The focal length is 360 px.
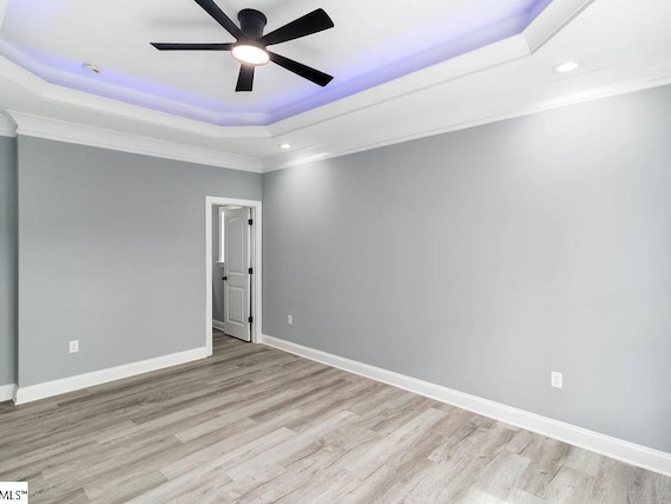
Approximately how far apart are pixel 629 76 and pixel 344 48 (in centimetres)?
199

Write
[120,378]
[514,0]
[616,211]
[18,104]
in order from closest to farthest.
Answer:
[514,0] < [616,211] < [18,104] < [120,378]

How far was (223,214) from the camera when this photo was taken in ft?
20.4

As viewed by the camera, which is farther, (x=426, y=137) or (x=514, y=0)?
(x=426, y=137)

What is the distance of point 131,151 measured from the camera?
4.09 m

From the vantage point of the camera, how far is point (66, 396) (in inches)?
141

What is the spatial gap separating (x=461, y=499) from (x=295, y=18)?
321 centimetres

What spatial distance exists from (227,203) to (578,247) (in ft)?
13.6

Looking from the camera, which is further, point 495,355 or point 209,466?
point 495,355

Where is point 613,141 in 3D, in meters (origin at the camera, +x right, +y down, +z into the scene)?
(2.01, -0.80, 2.55)

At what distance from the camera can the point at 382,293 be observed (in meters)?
3.97

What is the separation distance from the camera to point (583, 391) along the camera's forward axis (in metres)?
2.69

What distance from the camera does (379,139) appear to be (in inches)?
154

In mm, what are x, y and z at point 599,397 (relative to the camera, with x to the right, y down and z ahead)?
(1956, 1073, 2624)

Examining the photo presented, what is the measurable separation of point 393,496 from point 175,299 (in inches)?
136

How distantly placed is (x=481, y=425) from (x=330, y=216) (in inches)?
108

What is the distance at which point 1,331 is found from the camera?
3.45 meters

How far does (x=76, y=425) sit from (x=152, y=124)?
2854 millimetres

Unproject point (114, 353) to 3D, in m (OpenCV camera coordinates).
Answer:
(-2.48, 1.14, 4.02)

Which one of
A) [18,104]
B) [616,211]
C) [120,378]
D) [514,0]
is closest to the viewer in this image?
[514,0]

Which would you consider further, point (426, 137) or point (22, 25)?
point (426, 137)

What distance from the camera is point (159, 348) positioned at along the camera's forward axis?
437cm

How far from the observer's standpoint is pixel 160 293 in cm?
439
